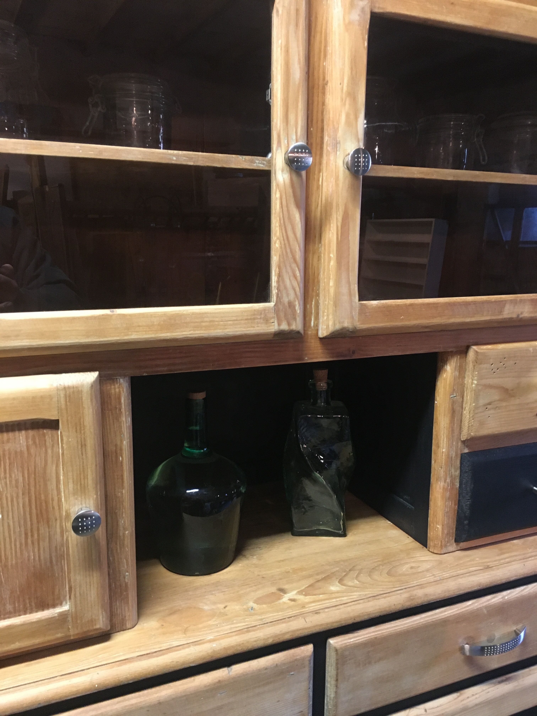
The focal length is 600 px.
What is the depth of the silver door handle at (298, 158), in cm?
67.5
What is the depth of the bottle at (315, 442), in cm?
97.4
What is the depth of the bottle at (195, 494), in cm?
87.1
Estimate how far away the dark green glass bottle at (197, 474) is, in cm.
87.1
